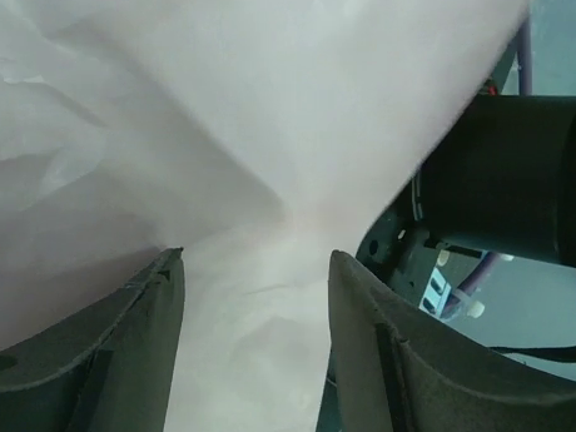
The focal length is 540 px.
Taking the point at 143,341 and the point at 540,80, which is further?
the point at 540,80

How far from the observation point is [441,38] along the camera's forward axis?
0.227m

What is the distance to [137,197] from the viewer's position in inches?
5.20

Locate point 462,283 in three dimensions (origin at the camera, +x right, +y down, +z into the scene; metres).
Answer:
(0.094, 0.036, 0.301)

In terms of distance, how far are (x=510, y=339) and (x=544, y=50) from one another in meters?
0.192

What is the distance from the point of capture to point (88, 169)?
0.121 m

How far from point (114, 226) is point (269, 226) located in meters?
0.055

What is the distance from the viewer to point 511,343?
1.255ft

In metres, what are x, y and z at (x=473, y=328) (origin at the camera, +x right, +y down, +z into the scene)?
(0.108, 0.065, 0.324)

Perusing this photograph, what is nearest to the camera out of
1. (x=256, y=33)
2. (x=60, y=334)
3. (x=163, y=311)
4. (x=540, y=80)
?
(x=60, y=334)

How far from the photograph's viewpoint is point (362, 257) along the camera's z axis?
0.208 meters

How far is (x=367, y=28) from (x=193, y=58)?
84mm

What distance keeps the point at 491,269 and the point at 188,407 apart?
0.675ft

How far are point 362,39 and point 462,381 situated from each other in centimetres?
15.5

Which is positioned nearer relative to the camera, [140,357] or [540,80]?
[140,357]

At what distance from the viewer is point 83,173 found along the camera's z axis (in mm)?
119

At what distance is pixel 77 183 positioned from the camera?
119 millimetres

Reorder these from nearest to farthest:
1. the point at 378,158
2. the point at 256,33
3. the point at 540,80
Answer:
the point at 256,33 → the point at 378,158 → the point at 540,80

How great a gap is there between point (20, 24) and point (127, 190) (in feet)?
0.143

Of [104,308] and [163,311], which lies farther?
[163,311]

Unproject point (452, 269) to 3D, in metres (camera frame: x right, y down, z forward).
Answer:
(0.086, 0.028, 0.290)

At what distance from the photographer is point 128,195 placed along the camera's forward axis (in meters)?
0.130

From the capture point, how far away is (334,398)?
0.681 feet
